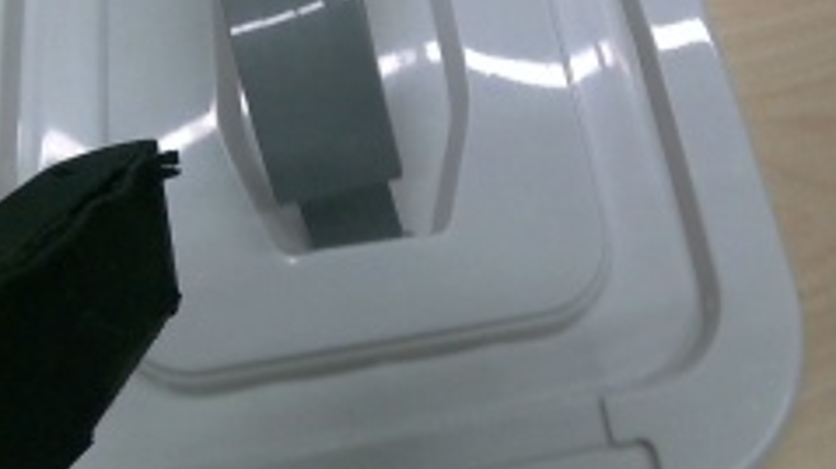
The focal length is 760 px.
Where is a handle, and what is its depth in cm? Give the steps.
Pixel: (299, 8)
Edges: (224, 25), (362, 2)
Size in the image = sqrt((362 - 224)^2 + (25 - 2)^2) = 140 px
Actual size ≈ 2.4 cm
Depth = focal length * actual size / size in the image = 760 * 2.4 / 140 = 13.0 cm
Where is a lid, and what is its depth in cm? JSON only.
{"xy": [568, 61], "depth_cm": 17.5}
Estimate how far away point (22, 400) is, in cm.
6.0
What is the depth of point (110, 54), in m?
0.167
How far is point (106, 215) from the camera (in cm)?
7.2
